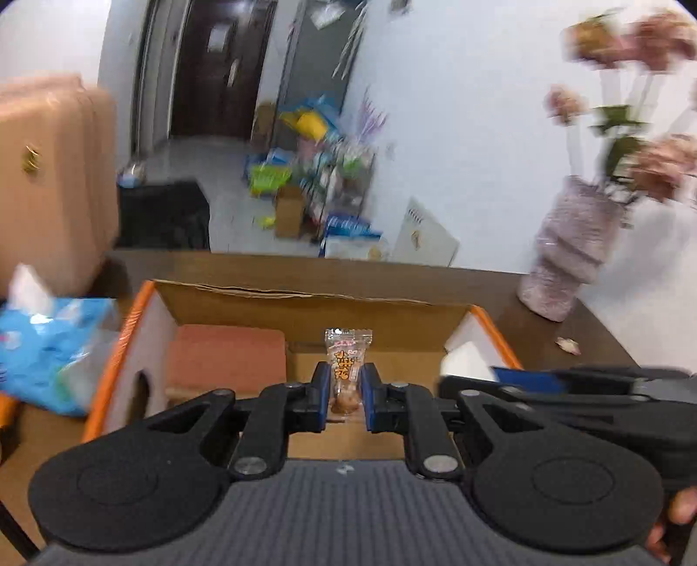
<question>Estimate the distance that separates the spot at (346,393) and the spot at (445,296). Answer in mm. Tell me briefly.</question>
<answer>They're about 366 millimetres apart.</answer>
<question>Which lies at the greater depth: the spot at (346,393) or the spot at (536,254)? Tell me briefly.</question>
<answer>The spot at (536,254) is the more distant one.</answer>
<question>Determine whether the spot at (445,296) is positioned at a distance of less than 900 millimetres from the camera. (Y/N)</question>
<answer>Y</answer>
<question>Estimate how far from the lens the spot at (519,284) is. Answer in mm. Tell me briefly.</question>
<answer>Estimated at 569 millimetres.</answer>
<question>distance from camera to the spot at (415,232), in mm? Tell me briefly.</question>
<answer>1343 millimetres from the camera.</answer>
